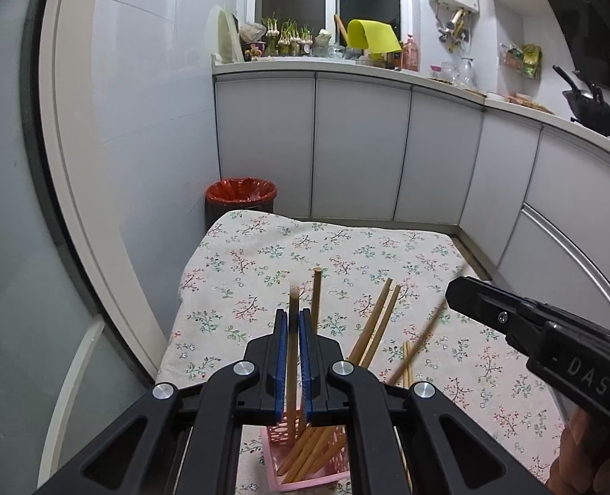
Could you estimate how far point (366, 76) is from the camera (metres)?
0.833 m
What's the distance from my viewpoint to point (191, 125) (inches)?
27.1 in
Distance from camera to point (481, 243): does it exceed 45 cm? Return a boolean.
True
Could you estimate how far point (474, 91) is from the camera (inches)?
40.4 in
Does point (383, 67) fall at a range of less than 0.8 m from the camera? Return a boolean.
False
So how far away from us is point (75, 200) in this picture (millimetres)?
161 mm
